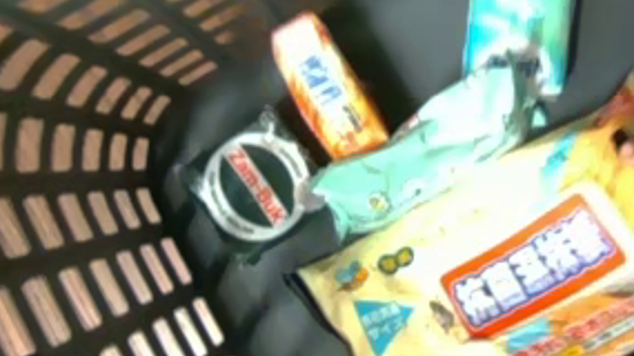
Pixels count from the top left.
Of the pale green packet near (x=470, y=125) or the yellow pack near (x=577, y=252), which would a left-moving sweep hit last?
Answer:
the pale green packet
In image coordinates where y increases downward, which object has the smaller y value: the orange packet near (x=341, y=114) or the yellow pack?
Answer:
the orange packet
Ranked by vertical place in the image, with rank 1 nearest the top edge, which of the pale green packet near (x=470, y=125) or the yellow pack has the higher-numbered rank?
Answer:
the yellow pack
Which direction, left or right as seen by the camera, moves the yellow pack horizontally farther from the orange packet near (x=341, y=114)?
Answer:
right
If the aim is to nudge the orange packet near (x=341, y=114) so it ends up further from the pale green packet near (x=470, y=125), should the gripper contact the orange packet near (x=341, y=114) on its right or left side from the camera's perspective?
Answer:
right
